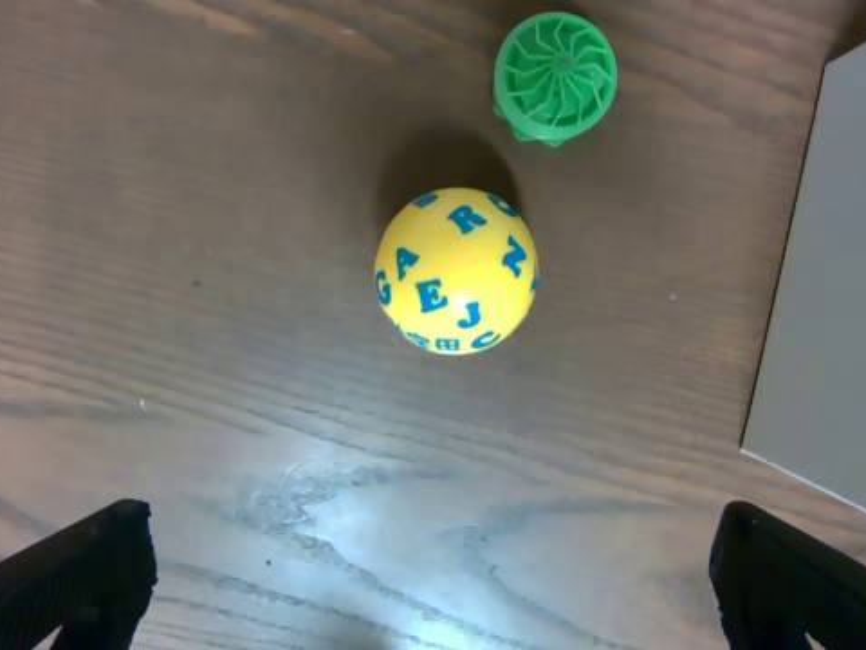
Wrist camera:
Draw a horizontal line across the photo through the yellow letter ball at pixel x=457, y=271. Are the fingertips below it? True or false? True
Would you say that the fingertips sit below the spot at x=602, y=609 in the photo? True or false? False
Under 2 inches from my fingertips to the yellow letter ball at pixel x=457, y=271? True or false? False
